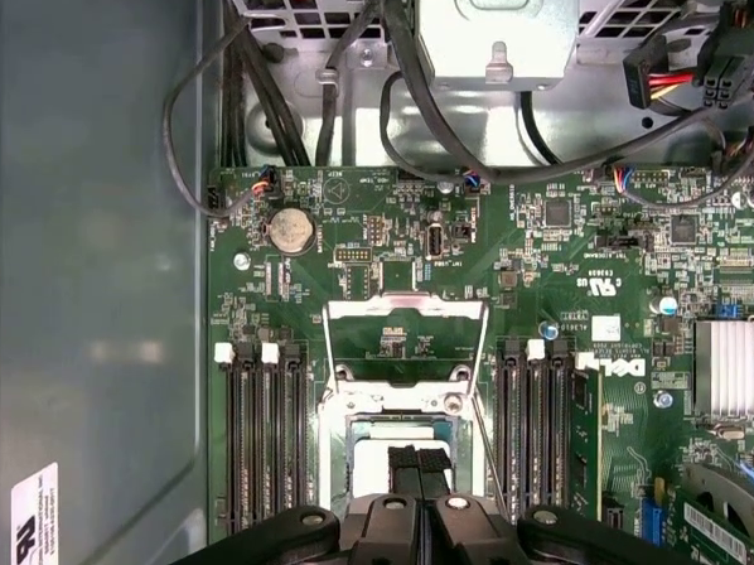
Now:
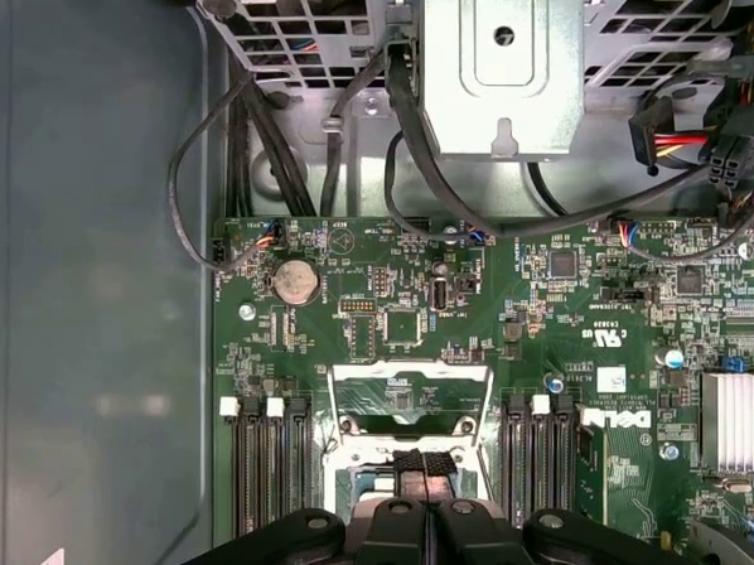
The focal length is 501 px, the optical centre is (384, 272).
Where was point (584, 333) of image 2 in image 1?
[579, 282]
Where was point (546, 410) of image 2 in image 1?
[541, 355]
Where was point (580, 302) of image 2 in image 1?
[575, 250]
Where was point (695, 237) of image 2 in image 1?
[689, 187]
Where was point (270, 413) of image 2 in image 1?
[265, 359]
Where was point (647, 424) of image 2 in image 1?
[641, 372]
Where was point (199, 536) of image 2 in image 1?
[195, 487]
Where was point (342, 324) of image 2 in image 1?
[337, 274]
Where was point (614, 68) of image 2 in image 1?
[609, 15]
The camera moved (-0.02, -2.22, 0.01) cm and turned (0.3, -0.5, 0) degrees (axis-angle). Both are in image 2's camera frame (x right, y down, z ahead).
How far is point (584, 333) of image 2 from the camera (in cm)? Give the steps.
Match in image 1: (579, 282)
Lens distortion: small
With the camera's turn undone = (579, 282) rotated by (-0.3, 0.5, 0) degrees = (584, 285)
Parallax in y = 285 - 333 = -48 px
Pixels from centre = 285 - 272 = 13 px
Depth = (focal length * move down - pixels from centre * move ahead) / parallax = (501 * (-2.22) - 13 * 0.01) / (-48) = (-1112.22 - 0.13) / (-48) = -1112.35 / (-48) = 23.2 cm
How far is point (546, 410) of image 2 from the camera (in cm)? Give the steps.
Match in image 1: (541, 355)
Lens distortion: small
With the camera's turn undone = (541, 355) rotated by (-0.3, 0.5, 0) degrees = (546, 358)
Parallax in y = 358 - 410 = -52 px
Pixels from centre = 358 - 272 = 86 px
Depth = (focal length * move down - pixels from centre * move ahead) / parallax = (501 * (-2.22) - 86 * 0.01) / (-52) = (-1112.22 - 0.86) / (-52) = -1113.08 / (-52) = 21.4 cm
